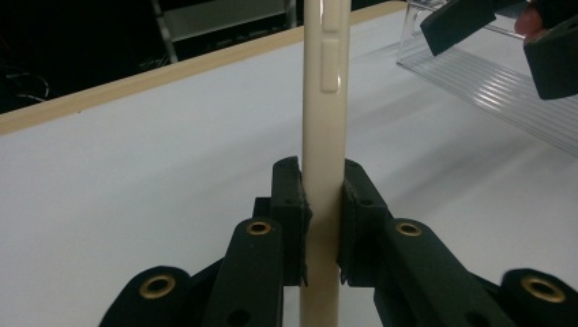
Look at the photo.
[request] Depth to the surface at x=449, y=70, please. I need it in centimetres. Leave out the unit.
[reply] 34.9
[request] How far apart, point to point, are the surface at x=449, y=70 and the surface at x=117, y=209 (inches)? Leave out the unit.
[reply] 14.8
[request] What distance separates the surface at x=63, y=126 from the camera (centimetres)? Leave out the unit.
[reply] 31.4
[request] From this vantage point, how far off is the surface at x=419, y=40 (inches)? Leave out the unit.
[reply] 14.8
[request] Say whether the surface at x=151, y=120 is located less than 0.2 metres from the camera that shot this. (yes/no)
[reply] no
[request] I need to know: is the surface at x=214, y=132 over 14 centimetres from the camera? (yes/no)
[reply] yes
